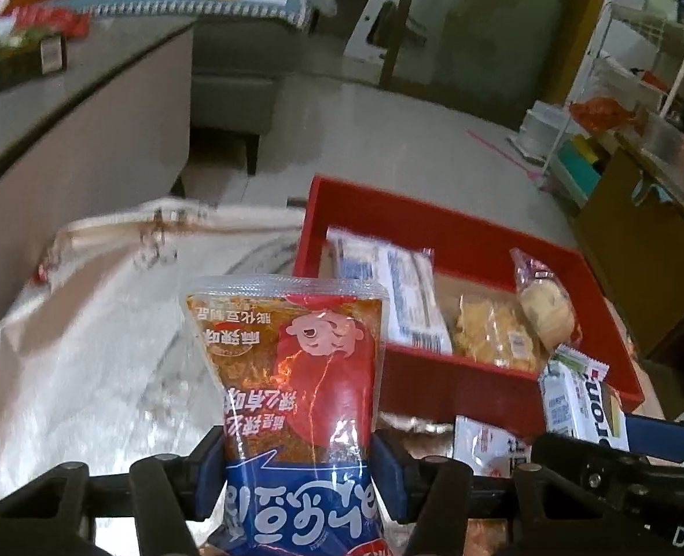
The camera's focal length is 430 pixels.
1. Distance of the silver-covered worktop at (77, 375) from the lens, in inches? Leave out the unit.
9.7
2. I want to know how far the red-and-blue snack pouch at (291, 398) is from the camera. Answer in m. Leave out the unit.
0.137
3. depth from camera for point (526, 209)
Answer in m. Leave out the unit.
1.220
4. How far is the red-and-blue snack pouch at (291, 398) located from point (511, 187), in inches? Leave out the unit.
53.2
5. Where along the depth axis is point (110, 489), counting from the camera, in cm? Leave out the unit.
7.8
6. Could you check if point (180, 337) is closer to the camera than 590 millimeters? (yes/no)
Yes
